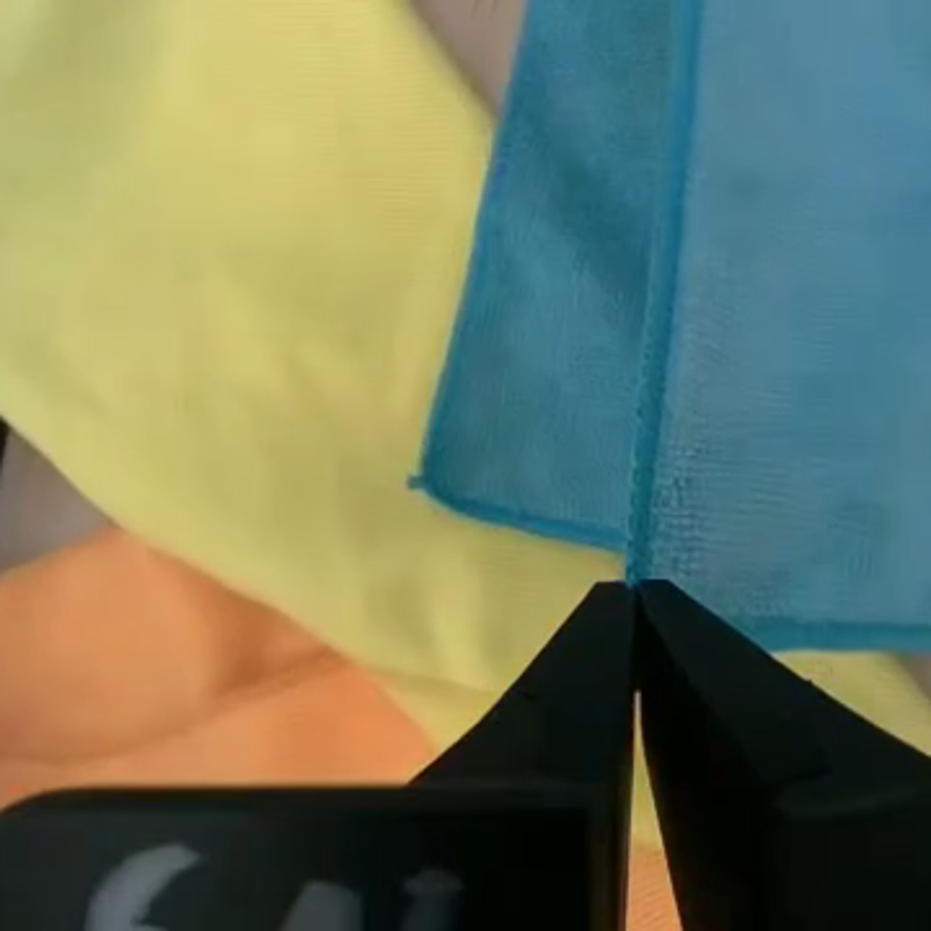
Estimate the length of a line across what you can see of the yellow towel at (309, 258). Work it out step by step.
True size ≈ 16.2 cm
Endpoints: (96, 500), (461, 87)
Size in pixels = √((461 − 96)² + (500 − 87)²) = 551 px
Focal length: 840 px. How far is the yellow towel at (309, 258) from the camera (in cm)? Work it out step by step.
Depth = focal length × true size ÷ size in pixels = 840 × 16.2 ÷ 551 = 24.7 cm
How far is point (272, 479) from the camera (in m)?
0.23
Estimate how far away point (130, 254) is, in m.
0.26
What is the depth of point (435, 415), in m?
0.23
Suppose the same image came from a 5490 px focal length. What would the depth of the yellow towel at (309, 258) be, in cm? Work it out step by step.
Depth = focal length × true size ÷ size in pixels = 5490 × 16.2 ÷ 551 = 161.4 cm
